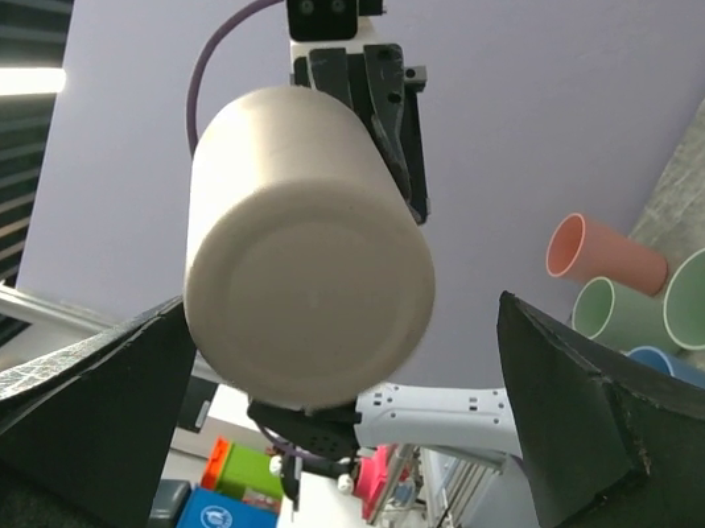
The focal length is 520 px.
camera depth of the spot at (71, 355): 3.9 in
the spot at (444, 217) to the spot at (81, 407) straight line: 28.4 in
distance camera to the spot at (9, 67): 119.1 in
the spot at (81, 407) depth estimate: 3.6 in
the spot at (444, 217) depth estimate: 30.8 in
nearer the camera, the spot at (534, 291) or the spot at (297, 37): the spot at (297, 37)
